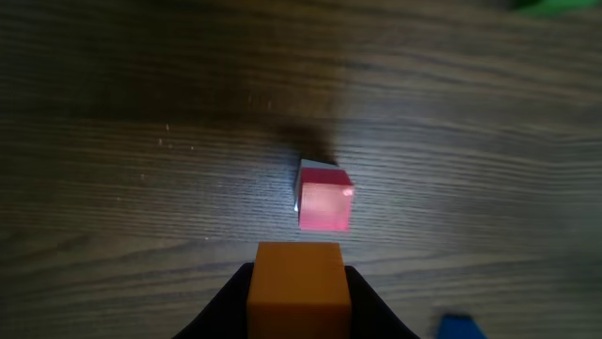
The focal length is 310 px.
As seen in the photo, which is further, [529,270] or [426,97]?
[529,270]

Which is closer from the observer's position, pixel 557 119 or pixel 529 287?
pixel 557 119

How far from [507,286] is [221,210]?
22.1 cm

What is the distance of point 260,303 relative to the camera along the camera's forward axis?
7.3 cm

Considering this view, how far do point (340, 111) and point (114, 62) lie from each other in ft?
0.45

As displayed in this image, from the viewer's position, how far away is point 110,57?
7.02 inches

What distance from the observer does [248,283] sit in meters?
0.09

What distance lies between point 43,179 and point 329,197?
187mm

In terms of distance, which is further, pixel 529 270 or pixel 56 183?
pixel 529 270

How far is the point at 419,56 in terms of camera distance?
0.599 feet

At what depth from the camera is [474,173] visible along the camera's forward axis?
0.20 meters

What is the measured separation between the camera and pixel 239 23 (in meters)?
0.17

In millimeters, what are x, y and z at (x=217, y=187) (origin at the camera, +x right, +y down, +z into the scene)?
(-51, 12, 202)

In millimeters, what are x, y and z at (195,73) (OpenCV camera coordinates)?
(-59, -58, 182)

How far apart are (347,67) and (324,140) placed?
0.05m

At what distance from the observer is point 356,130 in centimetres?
19.4

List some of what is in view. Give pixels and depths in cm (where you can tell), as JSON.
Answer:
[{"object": "red cube", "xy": [325, 207], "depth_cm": 15.7}, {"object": "white cube", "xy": [308, 164]}, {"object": "orange cube", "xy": [298, 281], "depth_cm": 7.9}]

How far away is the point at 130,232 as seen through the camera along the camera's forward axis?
209 mm
